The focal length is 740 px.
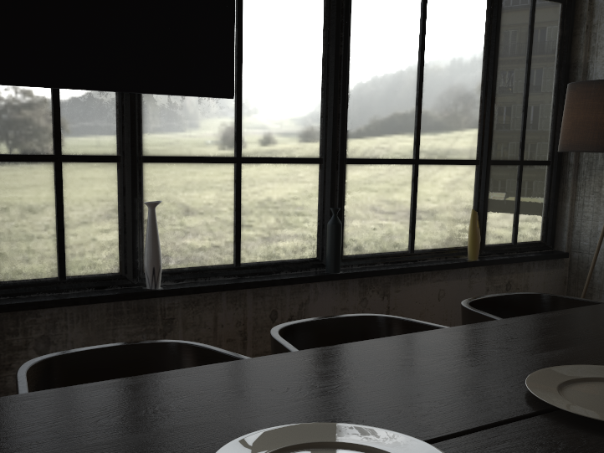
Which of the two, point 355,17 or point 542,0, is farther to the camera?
point 542,0

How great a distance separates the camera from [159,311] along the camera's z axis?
3486mm

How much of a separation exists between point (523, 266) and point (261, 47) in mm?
2311

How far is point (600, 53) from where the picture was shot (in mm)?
4922

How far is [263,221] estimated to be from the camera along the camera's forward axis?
12.7 ft

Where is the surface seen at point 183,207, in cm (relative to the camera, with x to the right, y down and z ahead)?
(-58, -9, 362)

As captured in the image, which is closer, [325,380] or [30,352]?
[325,380]

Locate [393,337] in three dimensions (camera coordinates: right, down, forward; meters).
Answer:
(0.33, 0.40, 2.66)

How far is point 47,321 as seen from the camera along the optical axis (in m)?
3.20

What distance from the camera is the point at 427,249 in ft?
14.9

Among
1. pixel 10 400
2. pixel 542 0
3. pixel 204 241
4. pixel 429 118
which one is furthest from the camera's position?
pixel 542 0

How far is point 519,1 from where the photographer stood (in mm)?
4740

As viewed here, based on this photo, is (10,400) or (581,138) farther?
(581,138)

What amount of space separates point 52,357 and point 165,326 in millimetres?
1158

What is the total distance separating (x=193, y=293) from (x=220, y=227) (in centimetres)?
40

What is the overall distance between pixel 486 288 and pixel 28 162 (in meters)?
2.88

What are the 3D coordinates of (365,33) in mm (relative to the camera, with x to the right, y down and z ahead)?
(346, -1042, 4114)

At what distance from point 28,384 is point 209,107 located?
1.81m

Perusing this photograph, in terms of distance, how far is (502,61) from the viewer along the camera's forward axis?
186 inches

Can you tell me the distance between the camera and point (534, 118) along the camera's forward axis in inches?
194

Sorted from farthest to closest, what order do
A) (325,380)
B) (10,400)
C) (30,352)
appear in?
1. (30,352)
2. (325,380)
3. (10,400)

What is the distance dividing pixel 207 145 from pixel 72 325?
108 cm

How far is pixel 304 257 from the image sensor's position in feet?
13.3
